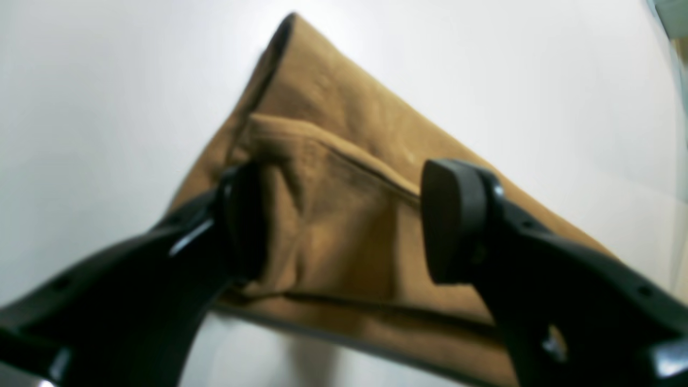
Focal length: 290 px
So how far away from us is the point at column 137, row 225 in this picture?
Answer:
0.098m from the camera.
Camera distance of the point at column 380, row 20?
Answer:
That's 0.158m.
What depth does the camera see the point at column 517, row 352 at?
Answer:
Its depth is about 0.071m.
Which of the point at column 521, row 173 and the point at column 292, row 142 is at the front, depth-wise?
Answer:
The point at column 292, row 142 sits closer.
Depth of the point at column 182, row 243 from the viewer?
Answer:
Roughly 0.065m from the viewpoint.
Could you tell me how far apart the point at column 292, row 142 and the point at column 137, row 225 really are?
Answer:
Just about 0.059m.
